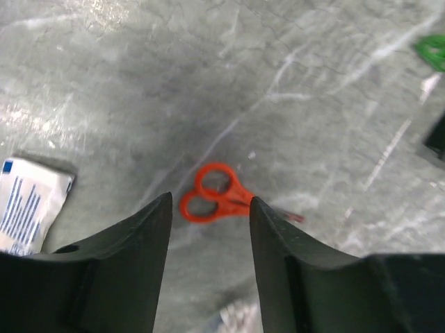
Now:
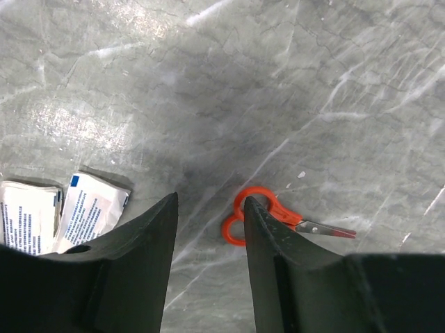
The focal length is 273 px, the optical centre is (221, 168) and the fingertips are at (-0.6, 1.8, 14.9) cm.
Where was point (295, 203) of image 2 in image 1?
[246, 183]
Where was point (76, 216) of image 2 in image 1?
[12, 205]
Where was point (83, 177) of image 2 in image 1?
[18, 162]
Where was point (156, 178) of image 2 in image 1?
[102, 162]
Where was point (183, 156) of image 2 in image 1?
[131, 138]
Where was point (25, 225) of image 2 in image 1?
out of view
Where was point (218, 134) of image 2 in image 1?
[166, 115]
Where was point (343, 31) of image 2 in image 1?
[287, 13]
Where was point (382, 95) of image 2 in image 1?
[324, 77]
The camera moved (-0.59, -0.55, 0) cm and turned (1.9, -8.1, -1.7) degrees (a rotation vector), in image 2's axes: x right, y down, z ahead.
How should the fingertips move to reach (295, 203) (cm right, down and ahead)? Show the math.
In image 1: (246, 183)
Lens distortion: small
Corrected for the turn = (246, 183) rotated by (-1.9, 8.1, 1.7) degrees = (285, 194)
Disparity in x = 285 - 295 = -10 px
Pixels from centre = 285 - 221 = 64 px
Depth = (focal length * move right - pixels from centre * move ahead) / disparity = (273 * (-0.59) - 64 * 0) / (-10) = (-161.07 - 0) / (-10) = -161.07 / (-10) = 16.1 cm
Right of the camera = (x - centre x) * depth / focal length = (295 - 221) * 16.1 / 273 = 4.4 cm
Down from the camera = (y - centre y) * depth / focal length = (203 - 168) * 16.1 / 273 = 2.1 cm
Offset = (right, down, depth) - fingertips = (4.4, 2.1, 16.1) - (-0.6, 1.8, 14.9) = (5.0, 0.3, 1.2) cm
If I closed now, would that point be between the fingertips? maybe
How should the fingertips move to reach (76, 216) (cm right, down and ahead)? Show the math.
In image 1: (12, 205)
Lens distortion: small
Corrected for the turn = (12, 205) rotated by (-1.9, 8.1, 1.7) degrees = (66, 205)
Disparity in y = 205 - 216 = -11 px
Pixels from centre = 205 - 168 = 37 px
Depth = (focal length * move down - pixels from centre * move ahead) / disparity = (273 * (-0.55) - 37 * 0) / (-11) = (-150.15 - 0) / (-11) = -150.15 / (-11) = 13.7 cm
Right of the camera = (x - centre x) * depth / focal length = (76 - 221) * 13.7 / 273 = -7.3 cm
Down from the camera = (y - centre y) * depth / focal length = (216 - 168) * 13.7 / 273 = 2.4 cm
Offset = (right, down, depth) - fingertips = (-7.3, 2.4, 13.7) - (-0.6, 1.8, 14.9) = (-6.7, 0.6, -1.2) cm
If I closed now, would that point be between the fingertips? no
